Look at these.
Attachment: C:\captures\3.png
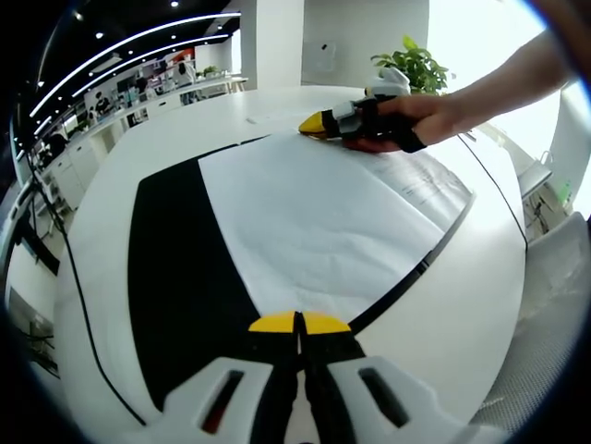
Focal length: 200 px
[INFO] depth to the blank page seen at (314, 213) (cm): 18.6
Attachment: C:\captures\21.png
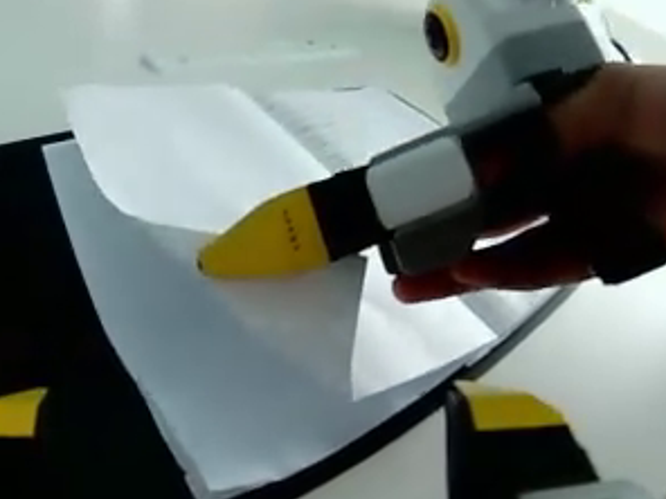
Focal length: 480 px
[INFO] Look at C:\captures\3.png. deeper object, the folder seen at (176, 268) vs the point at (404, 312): folder seen at (176, 268)
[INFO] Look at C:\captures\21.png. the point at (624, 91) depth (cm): 14.4
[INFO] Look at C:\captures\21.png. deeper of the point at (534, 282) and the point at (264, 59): point at (264, 59)
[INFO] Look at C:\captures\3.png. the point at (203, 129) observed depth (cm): 37.9
